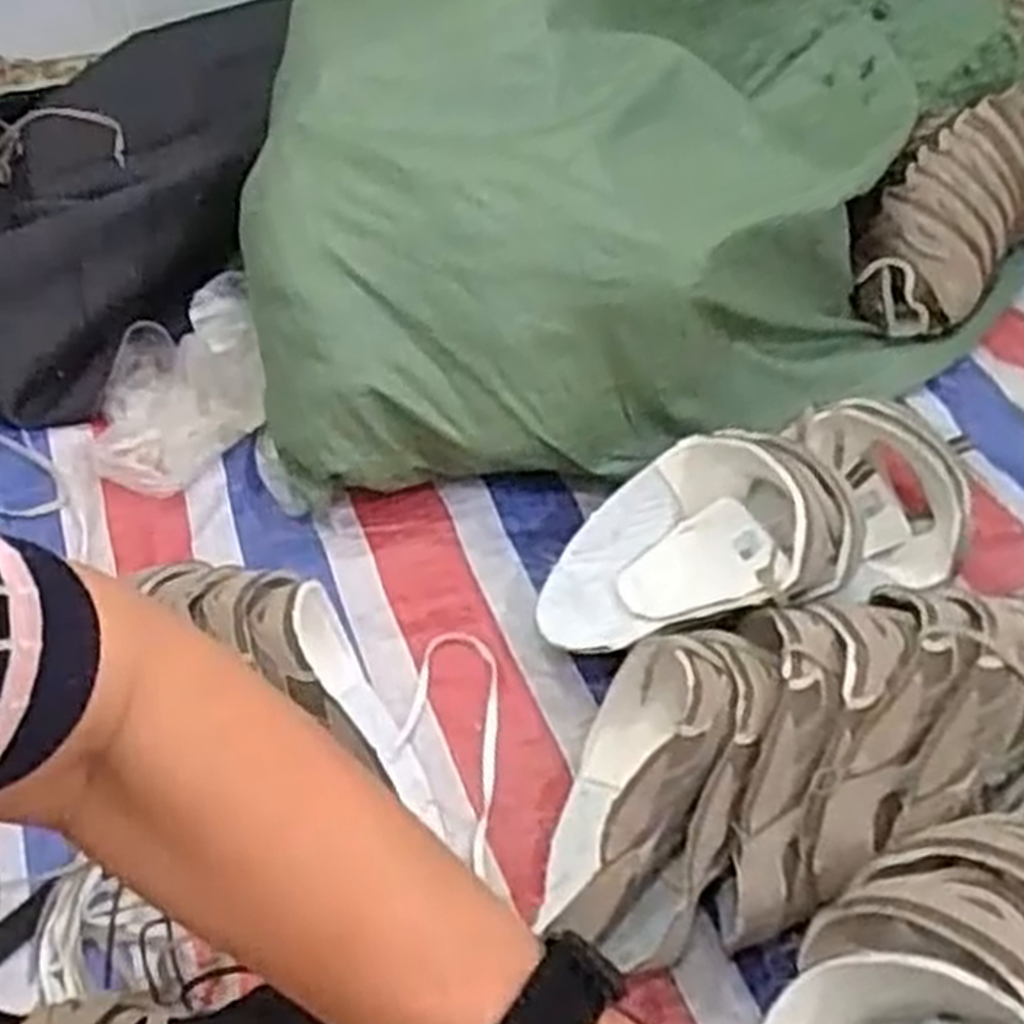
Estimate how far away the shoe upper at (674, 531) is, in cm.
97.4
